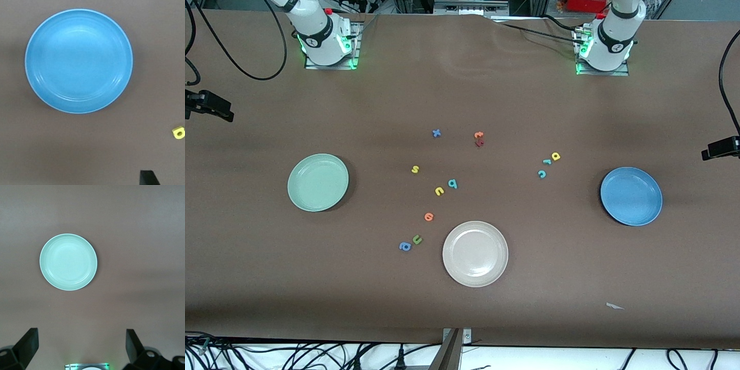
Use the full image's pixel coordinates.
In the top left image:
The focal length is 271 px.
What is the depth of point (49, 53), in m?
0.506
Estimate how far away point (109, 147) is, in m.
0.579
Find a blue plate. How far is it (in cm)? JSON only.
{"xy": [78, 60], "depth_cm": 51.5}
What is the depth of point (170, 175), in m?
0.613
